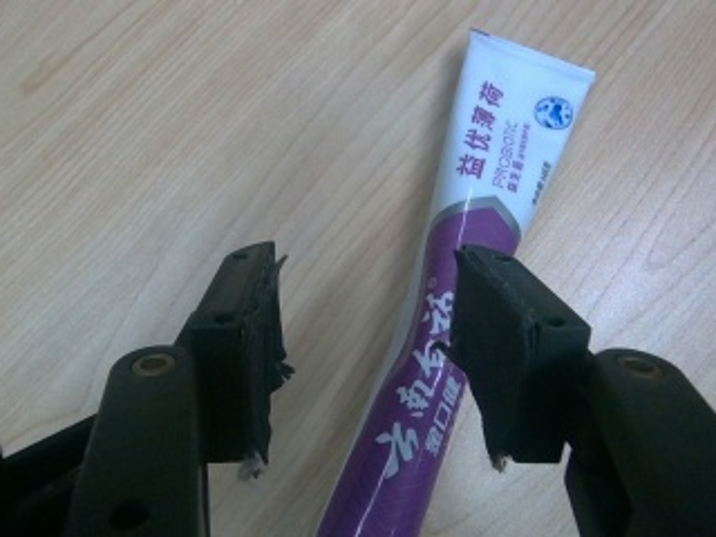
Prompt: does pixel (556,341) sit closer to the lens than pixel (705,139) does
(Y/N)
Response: Y.

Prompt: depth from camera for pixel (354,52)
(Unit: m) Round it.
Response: I'd estimate 0.19 meters.

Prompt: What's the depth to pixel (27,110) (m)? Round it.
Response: Roughly 0.18 meters from the viewpoint.

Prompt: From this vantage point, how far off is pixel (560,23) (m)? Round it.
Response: Close to 0.19 meters.

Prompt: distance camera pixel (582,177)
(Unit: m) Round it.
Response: Close to 0.18 meters.

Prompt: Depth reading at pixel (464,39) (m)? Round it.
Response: 0.19 meters from the camera.

